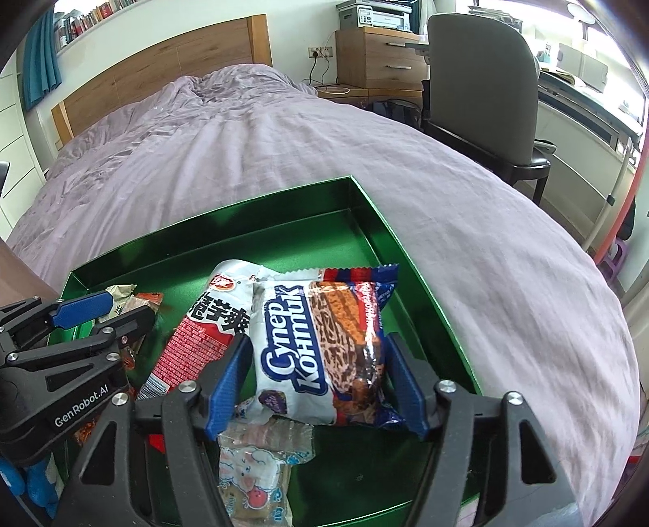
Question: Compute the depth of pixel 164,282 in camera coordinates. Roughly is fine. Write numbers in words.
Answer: One hundred seventy-eight millimetres

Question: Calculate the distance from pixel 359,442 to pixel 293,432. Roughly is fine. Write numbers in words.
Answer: Thirty-five millimetres

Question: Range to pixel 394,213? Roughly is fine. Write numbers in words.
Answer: One hundred ninety millimetres

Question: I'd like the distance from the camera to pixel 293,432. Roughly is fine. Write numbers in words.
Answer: Ninety-four millimetres

